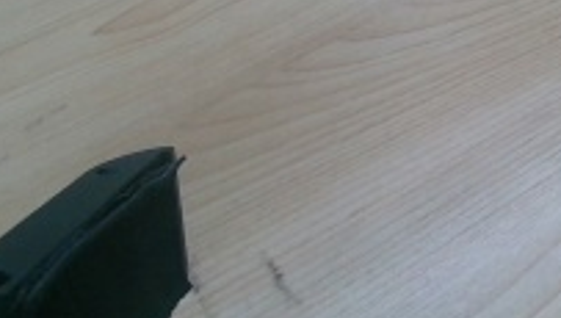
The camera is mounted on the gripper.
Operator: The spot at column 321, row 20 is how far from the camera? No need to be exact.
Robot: The distance from the camera to the spot at column 321, row 20 is 22 cm.
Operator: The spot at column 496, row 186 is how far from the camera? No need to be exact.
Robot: The distance from the camera to the spot at column 496, row 186 is 18 cm.
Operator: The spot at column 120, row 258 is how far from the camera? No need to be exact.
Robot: The distance from the camera to the spot at column 120, row 258 is 8 cm.
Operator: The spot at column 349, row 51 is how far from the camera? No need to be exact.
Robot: The distance from the camera to the spot at column 349, row 51 is 21 cm.
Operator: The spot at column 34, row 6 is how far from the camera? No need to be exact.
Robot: The distance from the camera to the spot at column 34, row 6 is 24 cm.
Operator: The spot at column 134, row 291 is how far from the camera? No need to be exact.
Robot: The distance from the camera to the spot at column 134, row 291 is 9 cm.
